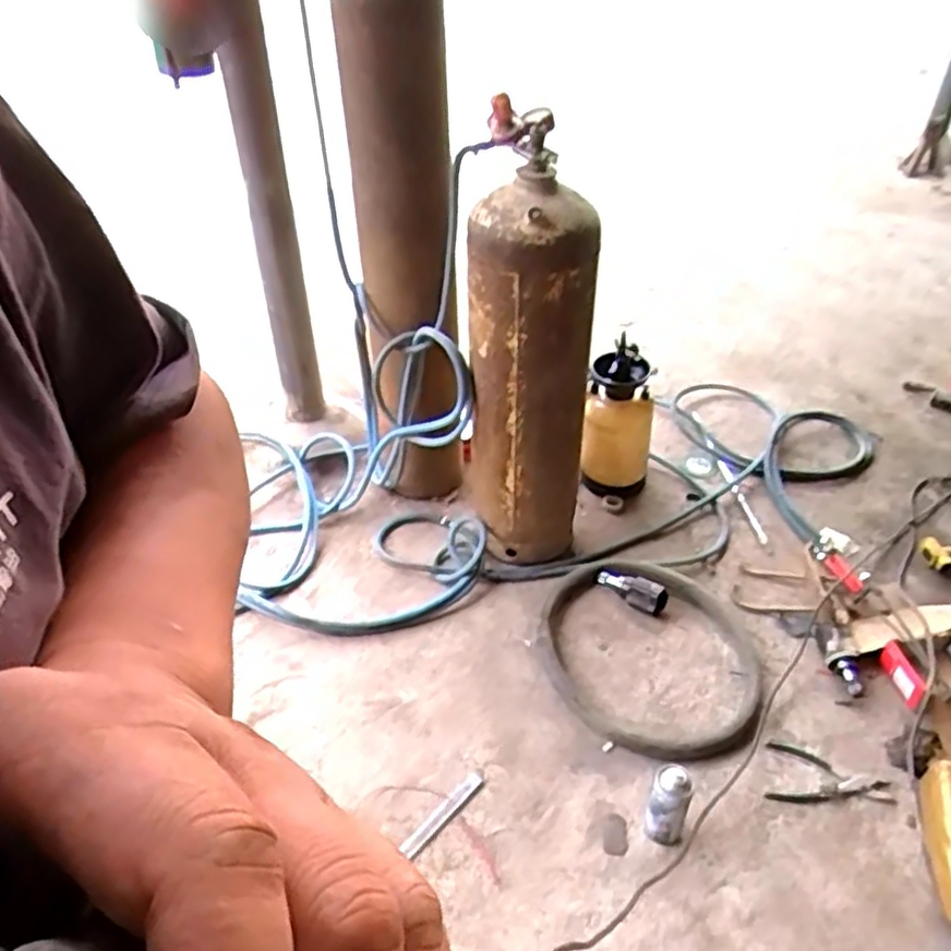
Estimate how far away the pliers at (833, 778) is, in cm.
153.2
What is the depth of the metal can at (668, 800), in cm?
139.2
